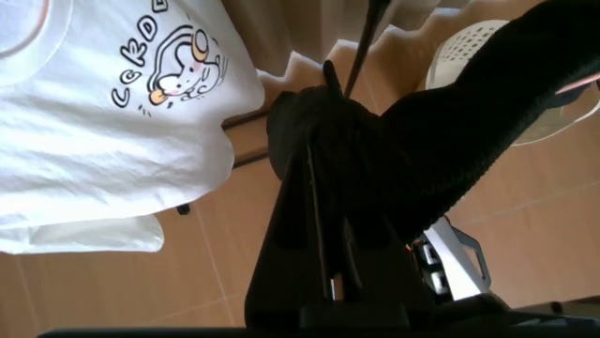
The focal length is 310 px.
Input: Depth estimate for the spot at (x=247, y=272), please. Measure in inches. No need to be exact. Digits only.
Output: 52
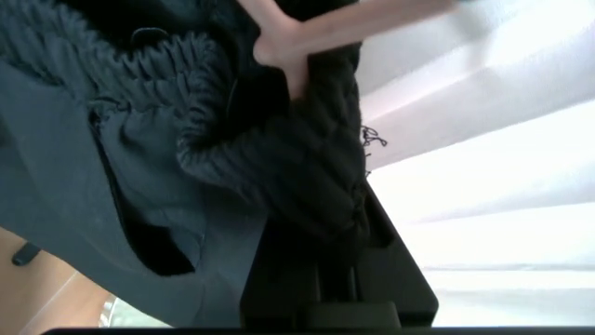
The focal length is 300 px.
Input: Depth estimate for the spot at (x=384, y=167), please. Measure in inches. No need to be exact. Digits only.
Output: 24
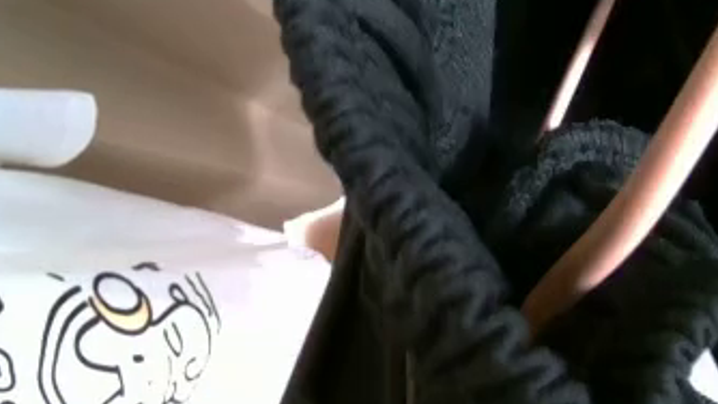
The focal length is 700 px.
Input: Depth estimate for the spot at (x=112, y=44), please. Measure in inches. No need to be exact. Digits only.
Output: 26
